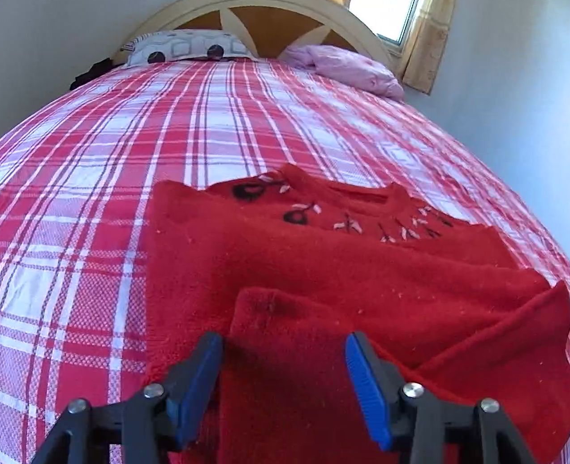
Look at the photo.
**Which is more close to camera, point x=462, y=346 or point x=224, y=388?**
point x=224, y=388

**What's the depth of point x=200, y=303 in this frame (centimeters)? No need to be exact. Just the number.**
13

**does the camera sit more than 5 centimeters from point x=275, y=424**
Yes.

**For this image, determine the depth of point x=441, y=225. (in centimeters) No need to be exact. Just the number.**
30

